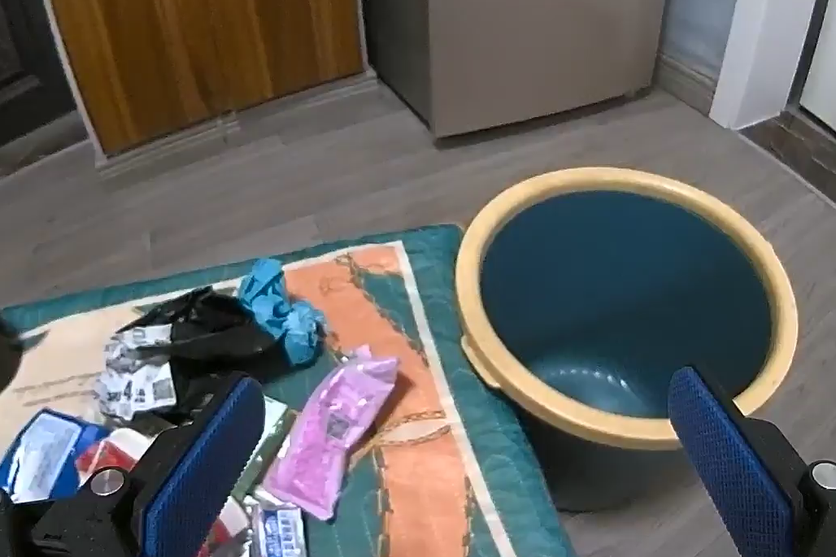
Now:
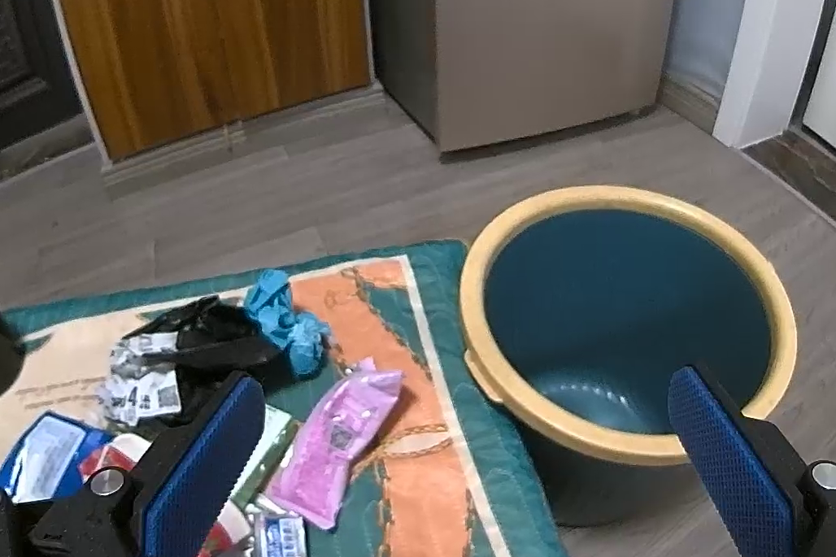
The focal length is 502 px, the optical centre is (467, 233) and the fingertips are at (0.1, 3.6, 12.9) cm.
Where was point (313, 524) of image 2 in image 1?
[311, 514]
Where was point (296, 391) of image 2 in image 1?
[292, 380]
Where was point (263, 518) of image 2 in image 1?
[261, 510]
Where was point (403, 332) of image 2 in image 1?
[399, 318]
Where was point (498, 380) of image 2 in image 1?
[496, 366]
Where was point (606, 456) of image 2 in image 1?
[607, 440]
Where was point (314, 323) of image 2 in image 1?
[309, 311]
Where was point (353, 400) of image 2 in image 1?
[349, 388]
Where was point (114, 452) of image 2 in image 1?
[111, 448]
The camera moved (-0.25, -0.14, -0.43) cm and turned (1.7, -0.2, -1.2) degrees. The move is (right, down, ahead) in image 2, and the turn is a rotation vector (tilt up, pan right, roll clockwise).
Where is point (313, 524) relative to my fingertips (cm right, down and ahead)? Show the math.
In image 1: (311, 514)
Lens distortion: too large to triangulate
Depth by eye ≈ 24.1 cm
Right of the camera ≈ -8.8 cm
Down from the camera ≈ 16.5 cm
Offset = (right, down, depth) - fingertips = (-8.8, 16.5, 24.1) - (0.1, 3.6, 12.9) = (-8.9, 12.9, 11.2) cm
Between the fingers? no
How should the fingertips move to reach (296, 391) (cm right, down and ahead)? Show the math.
In image 1: (292, 380)
Lens distortion: too large to triangulate
Depth by eye ≈ 32.0 cm
Right of the camera ≈ -11.8 cm
Down from the camera ≈ 10.9 cm
Offset = (right, down, depth) - fingertips = (-11.8, 10.9, 32.0) - (0.1, 3.6, 12.9) = (-11.9, 7.3, 19.1) cm
Between the fingers? no
